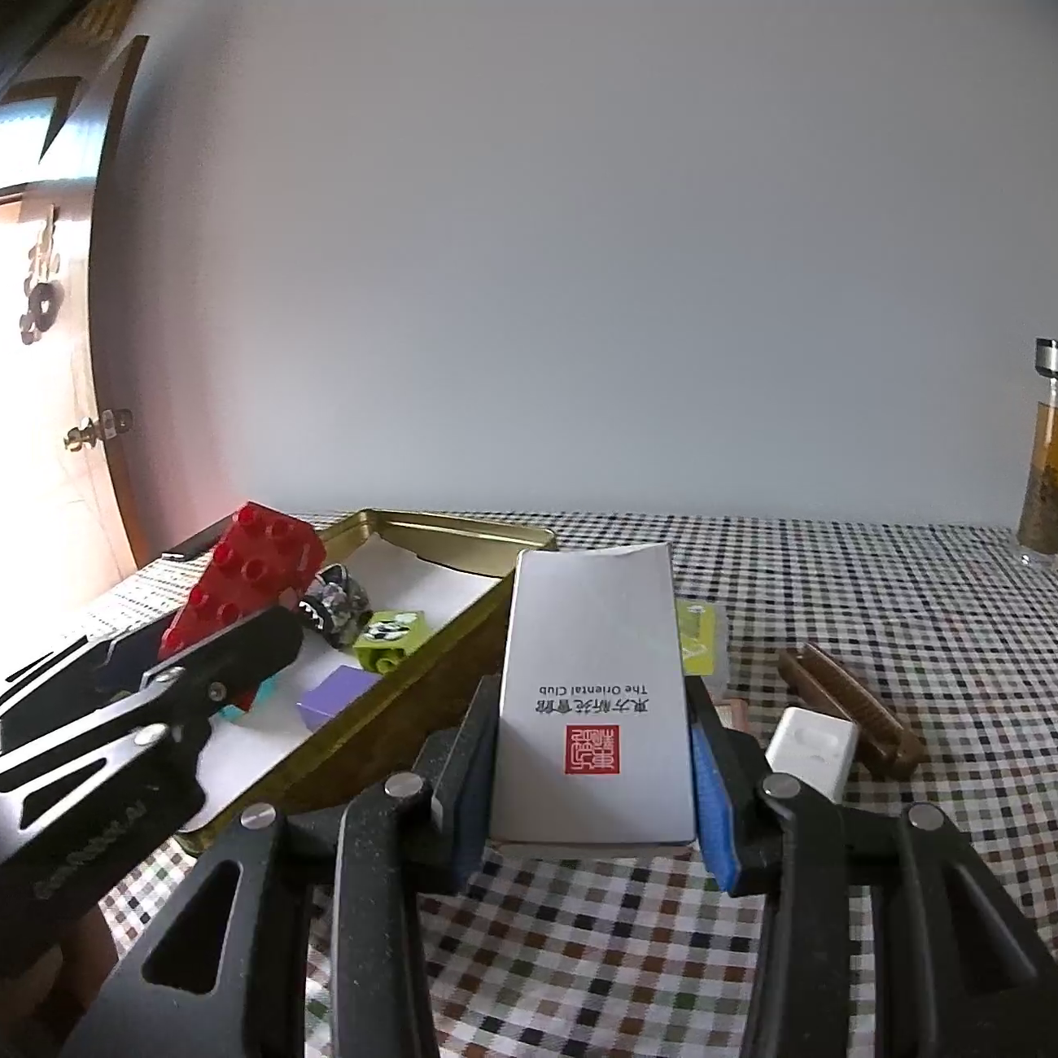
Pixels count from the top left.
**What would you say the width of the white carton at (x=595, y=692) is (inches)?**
1.5

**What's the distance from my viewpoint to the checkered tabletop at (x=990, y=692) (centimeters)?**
20.3

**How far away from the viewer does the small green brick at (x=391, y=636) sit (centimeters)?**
23.8

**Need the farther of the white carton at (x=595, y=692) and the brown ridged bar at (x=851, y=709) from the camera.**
brown ridged bar

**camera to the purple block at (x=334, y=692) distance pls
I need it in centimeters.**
21.1

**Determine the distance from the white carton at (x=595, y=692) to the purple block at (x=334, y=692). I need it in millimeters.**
170

